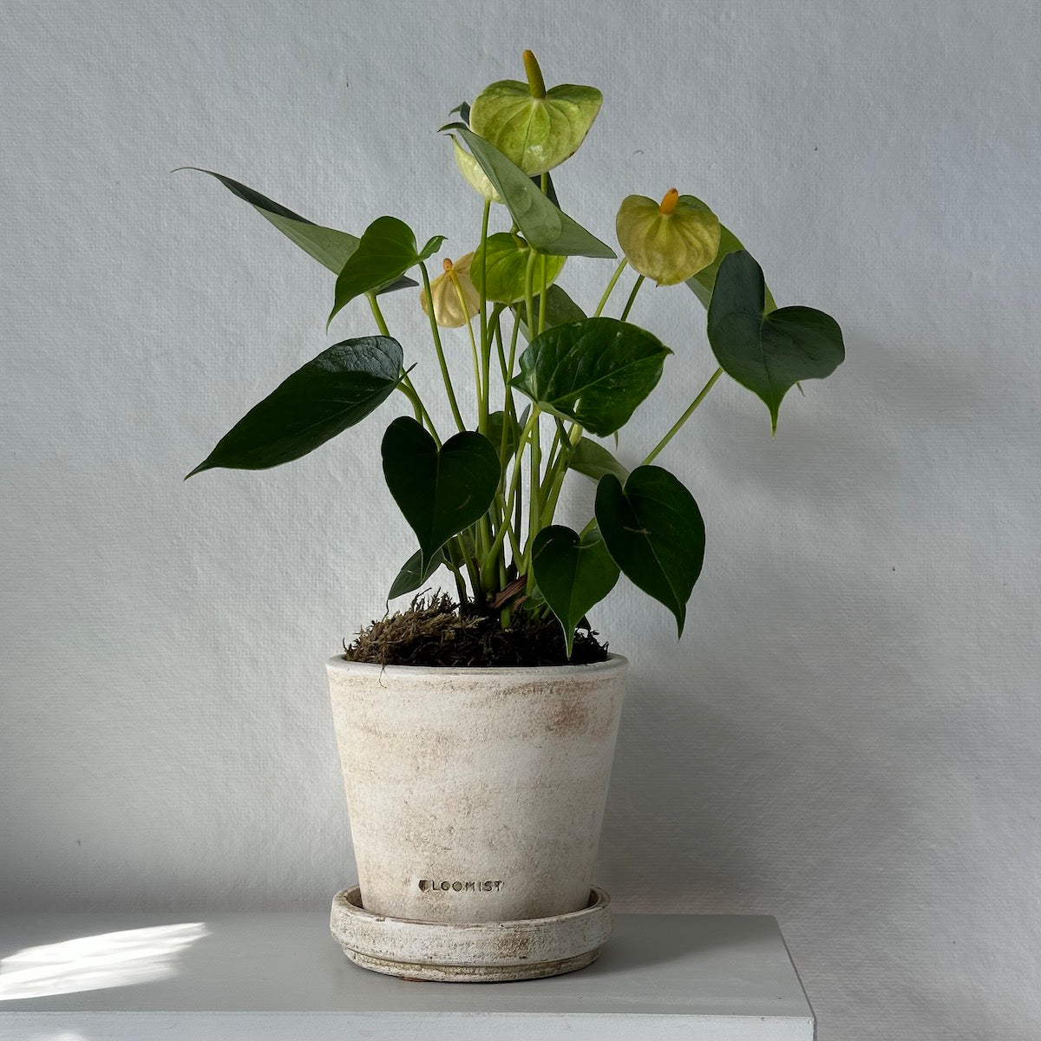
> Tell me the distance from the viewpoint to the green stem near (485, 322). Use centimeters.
77.6 cm
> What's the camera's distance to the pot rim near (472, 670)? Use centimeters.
71.0 cm
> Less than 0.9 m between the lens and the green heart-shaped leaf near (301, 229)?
yep
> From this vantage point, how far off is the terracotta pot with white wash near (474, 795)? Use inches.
28.2 in
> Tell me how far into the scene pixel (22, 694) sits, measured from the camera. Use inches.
35.6 in
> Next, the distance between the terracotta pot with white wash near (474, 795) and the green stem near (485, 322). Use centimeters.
23.5 cm
